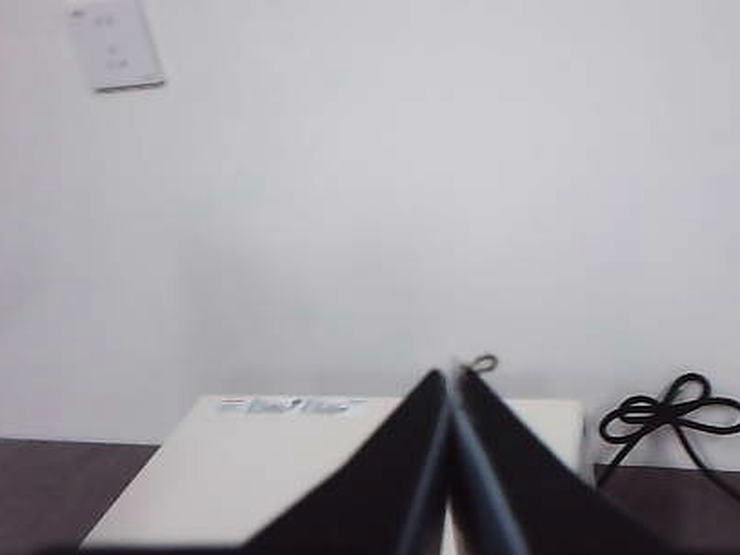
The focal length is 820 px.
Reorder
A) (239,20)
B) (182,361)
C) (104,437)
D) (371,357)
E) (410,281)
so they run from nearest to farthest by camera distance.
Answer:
(239,20), (410,281), (371,357), (182,361), (104,437)

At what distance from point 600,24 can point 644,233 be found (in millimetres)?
206

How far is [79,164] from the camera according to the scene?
0.954 m

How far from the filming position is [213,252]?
0.949 m

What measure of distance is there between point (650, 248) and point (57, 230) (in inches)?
26.64

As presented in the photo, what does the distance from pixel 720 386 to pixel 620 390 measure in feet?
0.332

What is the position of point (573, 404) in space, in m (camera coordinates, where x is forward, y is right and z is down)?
(0.675, 0.169, 0.106)

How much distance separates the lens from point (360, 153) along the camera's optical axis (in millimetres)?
836

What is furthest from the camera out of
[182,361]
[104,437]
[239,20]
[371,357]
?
[104,437]

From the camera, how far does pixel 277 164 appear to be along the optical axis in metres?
0.874

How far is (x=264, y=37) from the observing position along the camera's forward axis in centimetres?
81.5

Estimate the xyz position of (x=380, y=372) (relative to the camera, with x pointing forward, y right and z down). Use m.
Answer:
(0.947, 0.013, 0.108)

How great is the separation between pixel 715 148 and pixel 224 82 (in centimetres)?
48.9

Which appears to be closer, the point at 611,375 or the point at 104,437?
the point at 611,375

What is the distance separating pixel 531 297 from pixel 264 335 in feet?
1.060

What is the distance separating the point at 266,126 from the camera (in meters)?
0.858

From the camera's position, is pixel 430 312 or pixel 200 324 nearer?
pixel 430 312

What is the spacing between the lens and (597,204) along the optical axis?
777mm

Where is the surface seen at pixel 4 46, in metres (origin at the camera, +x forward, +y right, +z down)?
(0.914, -0.389, -0.249)

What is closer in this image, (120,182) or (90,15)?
(90,15)

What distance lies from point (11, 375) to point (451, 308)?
2.013 ft

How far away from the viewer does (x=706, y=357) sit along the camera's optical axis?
0.810 metres

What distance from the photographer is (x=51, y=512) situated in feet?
3.370
